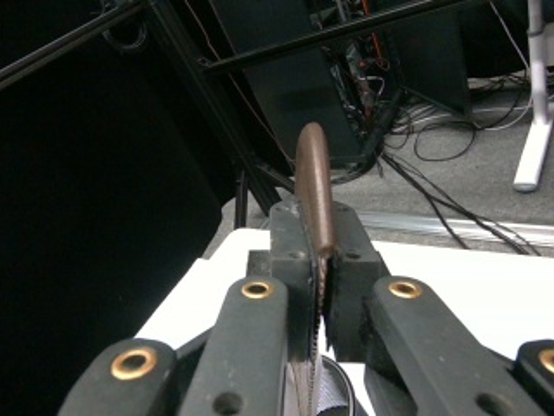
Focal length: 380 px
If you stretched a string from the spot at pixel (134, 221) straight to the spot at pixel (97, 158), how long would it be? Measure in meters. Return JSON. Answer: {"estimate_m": 0.26}
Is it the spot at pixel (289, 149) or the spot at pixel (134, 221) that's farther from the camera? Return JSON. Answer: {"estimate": "spot at pixel (289, 149)"}
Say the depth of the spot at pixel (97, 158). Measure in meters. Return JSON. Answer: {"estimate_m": 1.24}
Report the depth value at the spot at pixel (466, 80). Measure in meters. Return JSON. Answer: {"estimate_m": 1.51}
